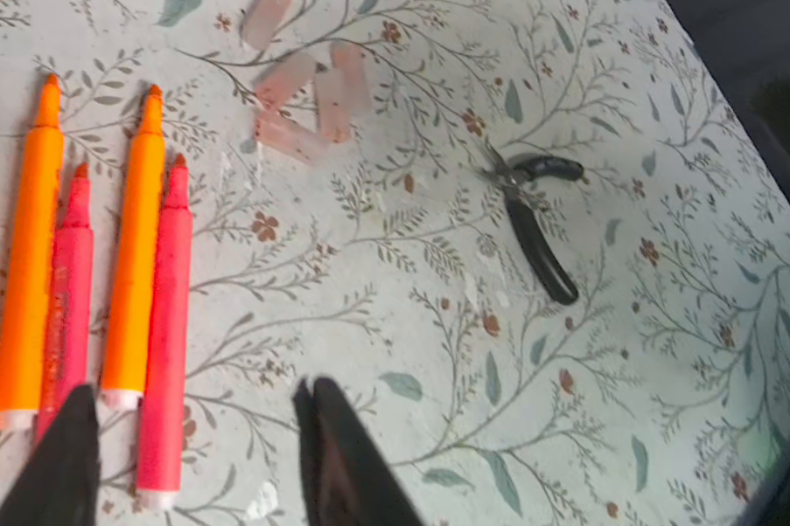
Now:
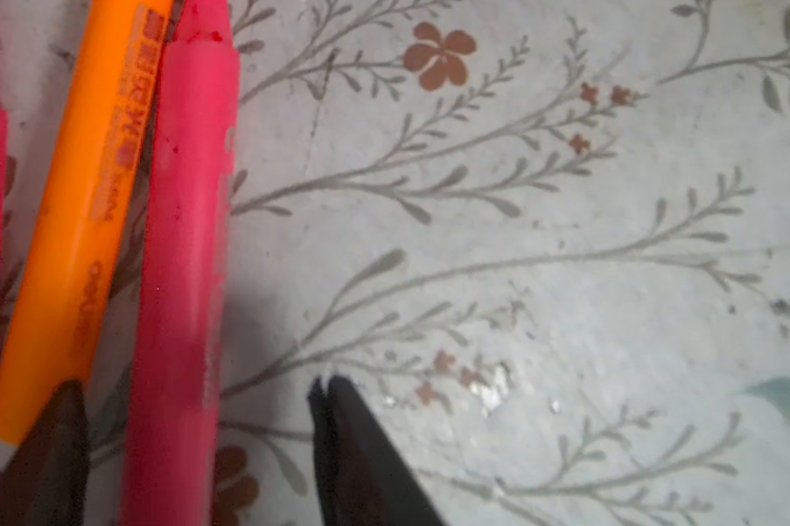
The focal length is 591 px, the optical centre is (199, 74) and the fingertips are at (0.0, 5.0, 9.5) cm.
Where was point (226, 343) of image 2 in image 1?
[187, 354]
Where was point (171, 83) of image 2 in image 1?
[165, 228]
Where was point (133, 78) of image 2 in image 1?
[155, 224]
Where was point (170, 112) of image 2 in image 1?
[165, 242]
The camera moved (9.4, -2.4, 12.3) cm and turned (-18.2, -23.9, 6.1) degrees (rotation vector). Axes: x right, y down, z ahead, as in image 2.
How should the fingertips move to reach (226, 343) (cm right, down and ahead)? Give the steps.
In image 1: (187, 354)
Lens distortion: small
Corrected for the turn = (187, 354) rotated by (18.2, 23.9, -6.1) degrees = (458, 147)
Shift in x = 458 − 226 = 232 px
Pixels from centre = 458 − 199 = 259 px
Depth = (focal length × move right − pixels from centre × move ahead) / shift = (591 × 9.4 − 259 × 12.3) / 232 = (5555.4 − 3185.7) / 232 = 2369.7 / 232 = 10.2 cm
Right of the camera ≈ 0.5 cm
Down from the camera ≈ 4.4 cm
Offset = (right, down, depth) − fingertips = (0.5, 4.4, 10.2) − (0.0, 5.0, 9.5) = (0.5, -0.6, 0.7) cm
Between the fingers? maybe
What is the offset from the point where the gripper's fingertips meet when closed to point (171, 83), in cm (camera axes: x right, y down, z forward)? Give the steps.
In image 1: (165, 228)
Lens distortion: small
Corrected for the turn = (165, 228) rotated by (18.2, 23.9, -6.1) degrees = (427, 27)
Shift in x = 427 − 171 = 256 px
Pixels from centre = 427 − 199 = 228 px
Depth = (focal length × move right − pixels from centre × move ahead) / shift = (591 × 9.4 − 228 × 12.3) / 256 = (5555.4 − 2804.4) / 256 = 2751 / 256 = 10.7 cm
Right of the camera = (x − centre x) × depth / focal length = (171 − 199) × 10.7 / 591 = -0.5 cm
Down from the camera = (y − centre y) × depth / focal length = (83 − 74) × 10.7 / 591 = 0.2 cm
Offset = (right, down, depth) − fingertips = (-0.5, 0.2, 10.7) − (0.0, 5.0, 9.5) = (-0.5, -4.8, 1.2) cm
Between the fingers? no
